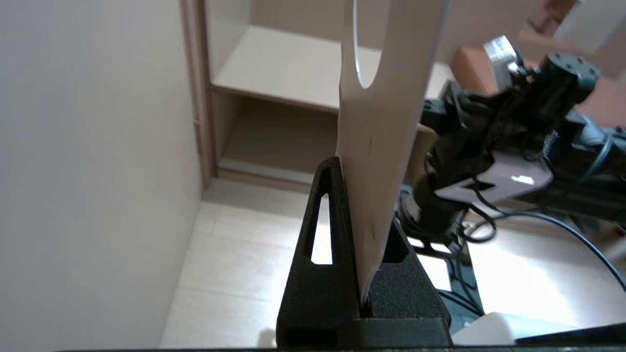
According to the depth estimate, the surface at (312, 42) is 123 centimeters from the camera.
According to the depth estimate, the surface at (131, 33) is 50 centimeters from the camera.
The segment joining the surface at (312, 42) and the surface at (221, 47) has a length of 44 centimeters.
